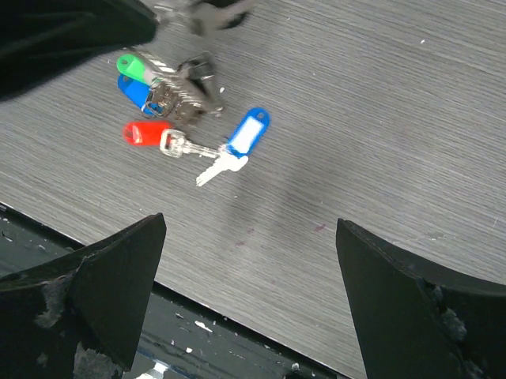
Seen from the camera, which direction should I sweep my arm to get from the silver key at (175, 145) over to the blue tag at (255, 122): left or right? right
Suppose the red tag at (139, 133) gets bumped leftward in the photo. Does that move it toward the centre? no
Starting at the middle of the photo, does the path to the red tag at (139, 133) head towards or away from the left border? towards
If the blue tag at (255, 122) is dragged toward the silver key at (175, 145), which side of the blue tag at (255, 122) leads, left or right? left
